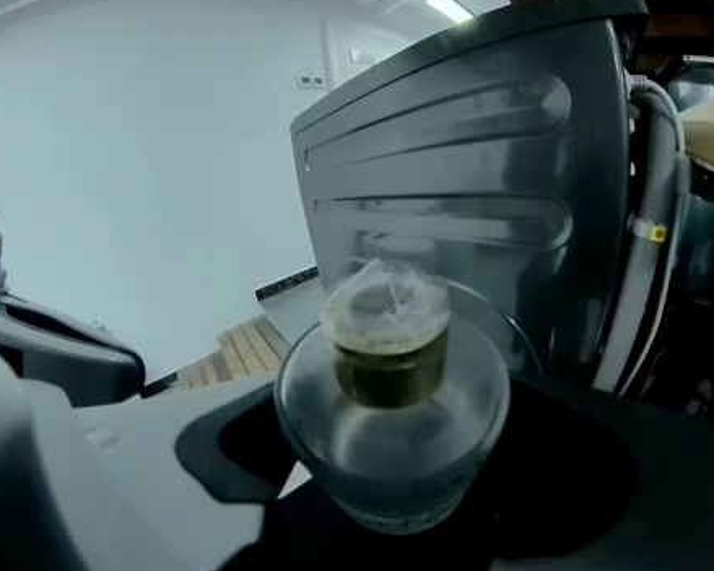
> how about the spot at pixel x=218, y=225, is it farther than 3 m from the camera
no
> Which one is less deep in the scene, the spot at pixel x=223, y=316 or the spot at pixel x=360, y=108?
spot at pixel x=360, y=108
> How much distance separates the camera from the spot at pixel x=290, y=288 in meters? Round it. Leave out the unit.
1.9
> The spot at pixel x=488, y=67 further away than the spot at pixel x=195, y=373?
no
